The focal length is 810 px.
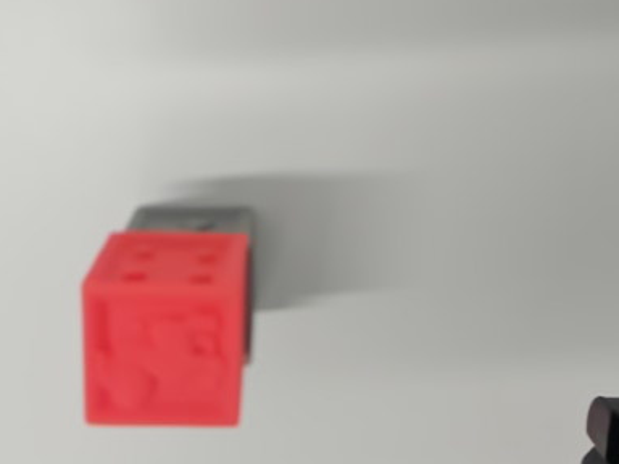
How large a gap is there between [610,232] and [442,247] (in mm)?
77

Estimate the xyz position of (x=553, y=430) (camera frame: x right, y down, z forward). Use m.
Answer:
(0.120, 0.098, 0.413)

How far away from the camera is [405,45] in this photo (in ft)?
1.16

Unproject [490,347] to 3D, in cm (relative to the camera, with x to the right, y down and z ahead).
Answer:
(8.7, 5.5, 39.9)

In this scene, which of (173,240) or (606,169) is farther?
(606,169)

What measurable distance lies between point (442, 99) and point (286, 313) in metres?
0.12

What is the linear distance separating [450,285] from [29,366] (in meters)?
0.21

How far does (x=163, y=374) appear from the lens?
0.28 m

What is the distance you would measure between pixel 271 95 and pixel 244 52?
0.074 feet

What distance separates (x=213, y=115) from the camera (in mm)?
362

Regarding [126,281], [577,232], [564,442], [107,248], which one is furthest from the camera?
[564,442]

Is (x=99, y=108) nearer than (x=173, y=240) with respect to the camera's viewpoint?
No

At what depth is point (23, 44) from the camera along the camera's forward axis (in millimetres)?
350

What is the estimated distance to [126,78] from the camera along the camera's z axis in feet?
1.17

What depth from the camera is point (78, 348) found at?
39.4 cm

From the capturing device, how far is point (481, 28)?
1.160ft

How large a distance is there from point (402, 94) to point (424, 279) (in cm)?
8.8

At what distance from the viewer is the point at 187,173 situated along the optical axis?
1.212ft

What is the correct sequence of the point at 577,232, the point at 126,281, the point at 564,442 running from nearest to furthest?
the point at 126,281
the point at 577,232
the point at 564,442

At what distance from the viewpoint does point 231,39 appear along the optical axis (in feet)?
1.16

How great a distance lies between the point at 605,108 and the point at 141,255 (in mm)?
213

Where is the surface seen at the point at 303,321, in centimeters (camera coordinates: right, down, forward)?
(-0.3, 4.3, 39.3)
